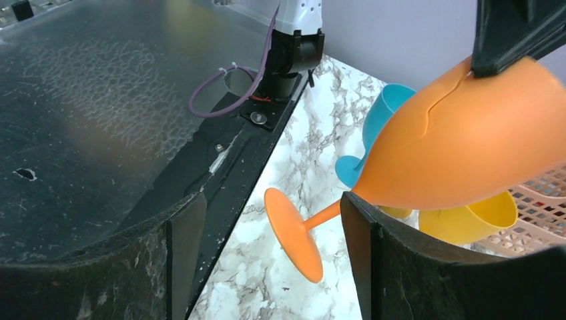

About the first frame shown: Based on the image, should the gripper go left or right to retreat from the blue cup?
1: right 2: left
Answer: 2: left
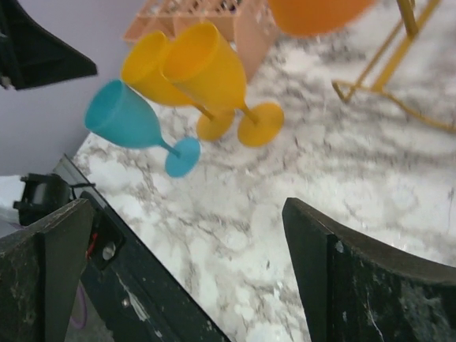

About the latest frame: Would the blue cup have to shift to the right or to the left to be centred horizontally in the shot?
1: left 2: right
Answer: 2: right
